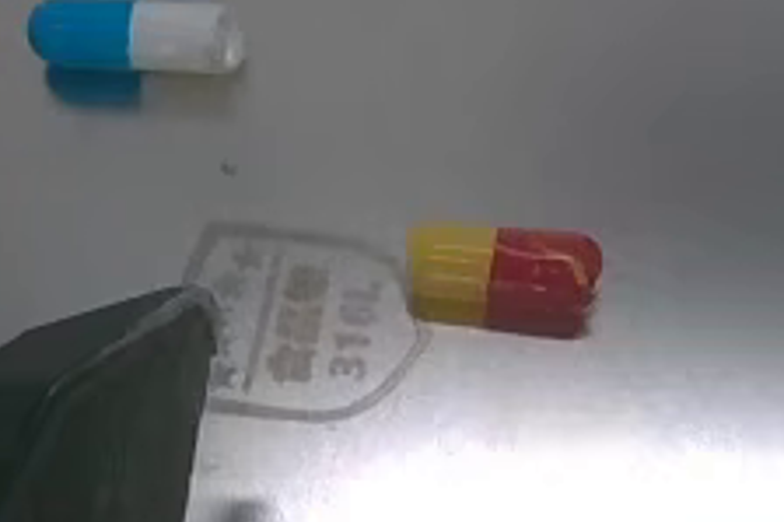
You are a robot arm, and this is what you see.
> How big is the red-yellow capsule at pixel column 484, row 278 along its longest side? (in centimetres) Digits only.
1.8
